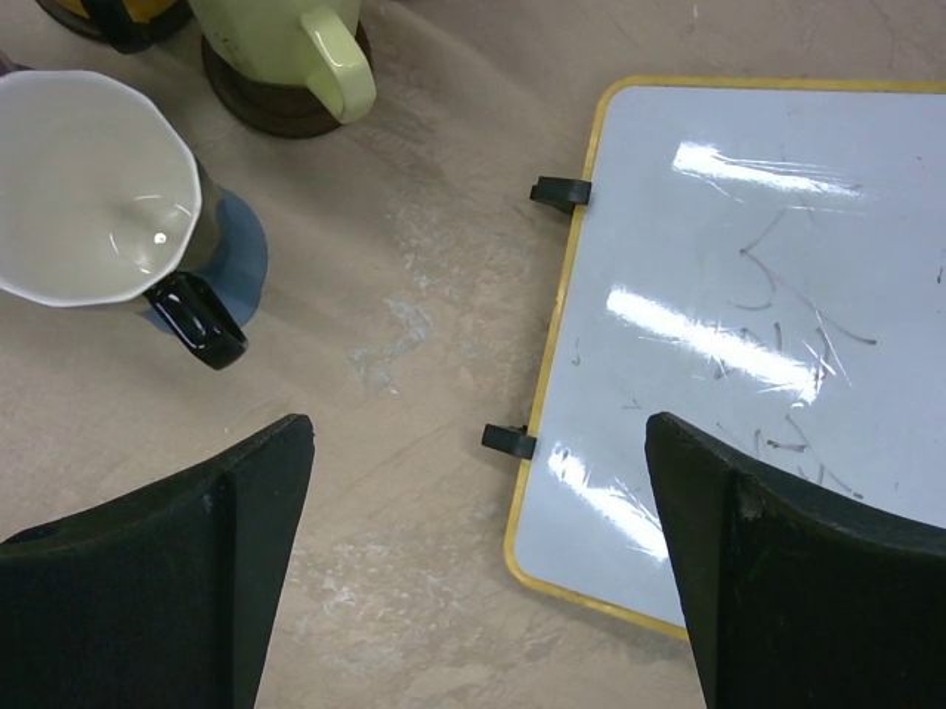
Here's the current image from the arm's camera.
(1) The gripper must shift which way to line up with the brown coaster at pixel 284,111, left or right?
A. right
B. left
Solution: B
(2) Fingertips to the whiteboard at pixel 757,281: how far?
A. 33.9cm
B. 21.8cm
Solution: B
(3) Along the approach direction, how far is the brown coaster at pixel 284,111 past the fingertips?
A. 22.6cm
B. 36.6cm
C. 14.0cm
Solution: A
